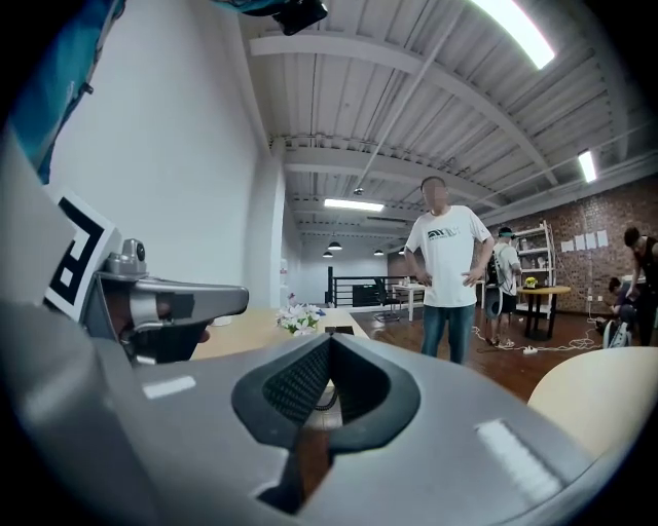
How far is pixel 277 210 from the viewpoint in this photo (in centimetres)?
180.2

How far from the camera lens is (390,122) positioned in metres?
1.540

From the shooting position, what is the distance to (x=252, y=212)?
161.3cm

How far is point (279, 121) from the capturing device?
153.0 cm

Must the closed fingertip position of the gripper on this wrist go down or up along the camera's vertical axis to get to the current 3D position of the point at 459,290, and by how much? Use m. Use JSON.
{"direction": "down", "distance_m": 0.164}

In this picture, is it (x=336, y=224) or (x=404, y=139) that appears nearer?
(x=404, y=139)

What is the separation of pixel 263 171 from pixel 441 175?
9.734ft

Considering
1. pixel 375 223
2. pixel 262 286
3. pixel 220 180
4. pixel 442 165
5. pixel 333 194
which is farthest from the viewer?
pixel 375 223

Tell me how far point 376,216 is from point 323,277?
2492 mm

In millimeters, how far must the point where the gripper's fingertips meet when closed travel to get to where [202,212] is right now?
1168

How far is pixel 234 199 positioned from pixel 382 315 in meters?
3.702

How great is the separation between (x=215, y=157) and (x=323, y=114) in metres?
1.404

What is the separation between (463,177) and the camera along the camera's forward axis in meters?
2.375

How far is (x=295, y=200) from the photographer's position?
3811 millimetres

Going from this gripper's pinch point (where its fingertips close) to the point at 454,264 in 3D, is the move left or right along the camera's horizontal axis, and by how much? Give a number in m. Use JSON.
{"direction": "right", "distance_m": 0.834}

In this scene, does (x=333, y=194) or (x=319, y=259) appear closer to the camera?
(x=333, y=194)

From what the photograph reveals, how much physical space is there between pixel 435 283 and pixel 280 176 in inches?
81.10

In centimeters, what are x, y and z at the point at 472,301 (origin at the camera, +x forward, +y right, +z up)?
(84.3, 96.5, -30.0)

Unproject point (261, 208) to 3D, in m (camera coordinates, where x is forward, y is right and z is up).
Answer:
(1.648, -0.826, 0.582)

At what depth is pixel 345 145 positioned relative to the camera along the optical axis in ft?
6.617

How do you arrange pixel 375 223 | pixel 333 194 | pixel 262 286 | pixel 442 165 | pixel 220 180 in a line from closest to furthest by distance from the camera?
pixel 220 180 → pixel 262 286 → pixel 442 165 → pixel 333 194 → pixel 375 223

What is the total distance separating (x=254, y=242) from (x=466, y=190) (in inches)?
150.42

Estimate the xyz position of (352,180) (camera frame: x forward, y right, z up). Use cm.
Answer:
(295.4, 38.2, 159.5)

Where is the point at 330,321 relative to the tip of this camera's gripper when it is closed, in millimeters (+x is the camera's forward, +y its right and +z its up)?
(882, -12, -364)

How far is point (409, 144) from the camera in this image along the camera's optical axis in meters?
1.864

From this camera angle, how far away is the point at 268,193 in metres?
1.677

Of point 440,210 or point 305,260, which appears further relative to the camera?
point 305,260
